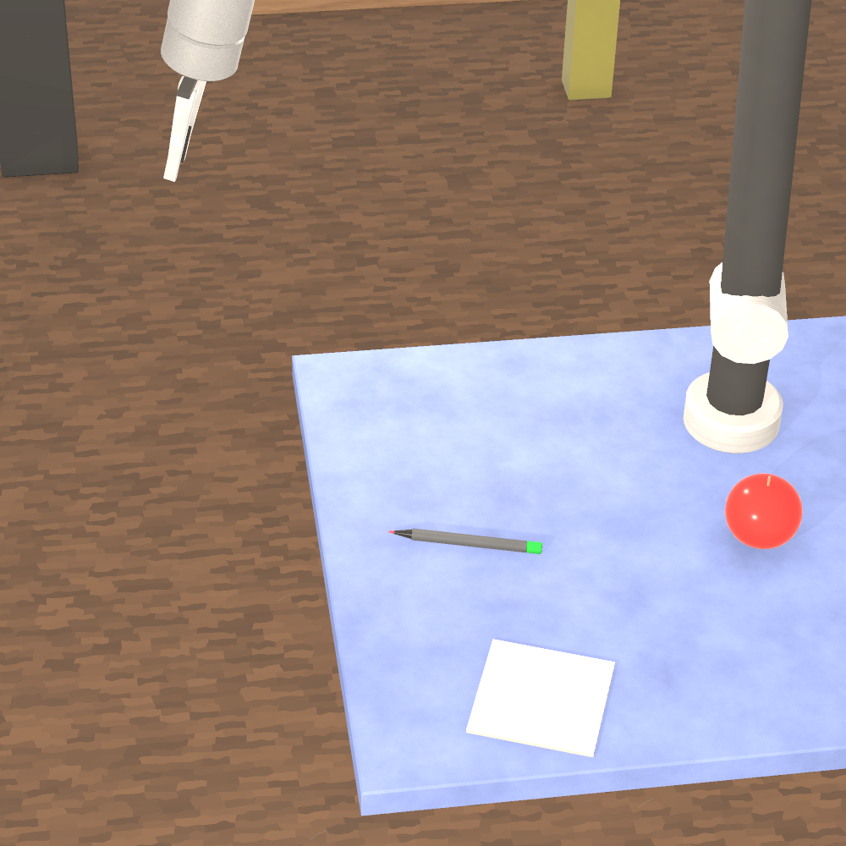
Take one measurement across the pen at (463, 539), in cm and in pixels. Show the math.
True size ~ 14.2 cm
Endpoints: (388, 531), (541, 548)
Size in pixels = sqrt((541 - 388)**2 + (548 - 531)**2) = 154 px
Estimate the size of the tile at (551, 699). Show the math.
True size ~ 10.9 cm
Endpoints: (479, 685), (603, 709)
Size in pixels = sqrt((603 - 479)**2 + (709 - 685)**2) = 126 px
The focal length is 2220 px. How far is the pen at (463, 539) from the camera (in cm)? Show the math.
Depth = focal length * true size / size in pixels = 2220 * 14.2 / 154 = 204.7 cm
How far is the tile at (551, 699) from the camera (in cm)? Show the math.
Depth = focal length * true size / size in pixels = 2220 * 10.9 / 126 = 192.0 cm
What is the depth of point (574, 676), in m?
1.928
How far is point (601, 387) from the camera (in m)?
2.231
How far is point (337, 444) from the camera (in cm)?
215.6
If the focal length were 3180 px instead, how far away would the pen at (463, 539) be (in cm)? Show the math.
Depth = focal length * true size / size in pixels = 3180 * 14.2 / 154 = 293.2 cm
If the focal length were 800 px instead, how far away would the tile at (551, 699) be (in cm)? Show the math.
Depth = focal length * true size / size in pixels = 800 * 10.9 / 126 = 69.2 cm
